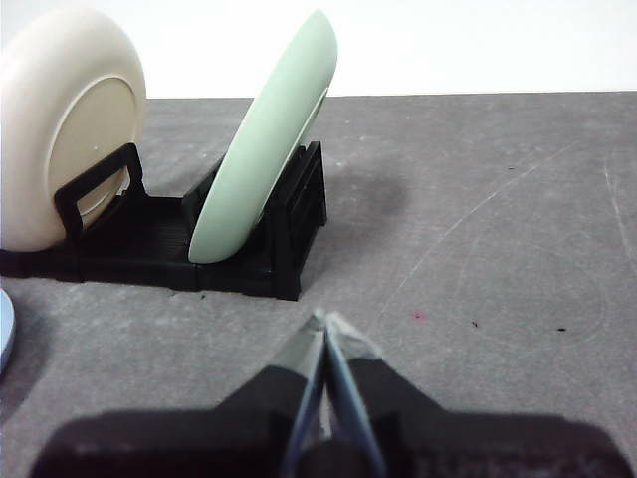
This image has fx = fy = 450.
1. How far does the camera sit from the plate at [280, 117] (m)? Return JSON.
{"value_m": 0.248}
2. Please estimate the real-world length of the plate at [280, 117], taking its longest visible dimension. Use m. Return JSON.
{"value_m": 0.174}
